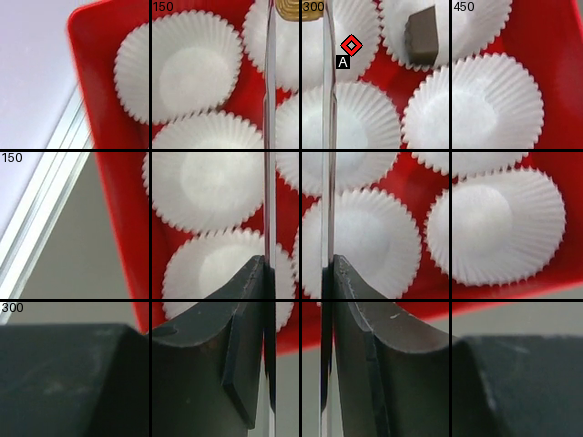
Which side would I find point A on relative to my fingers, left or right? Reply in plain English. My answer: right.
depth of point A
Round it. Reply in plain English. The camera is 20 cm from point A.
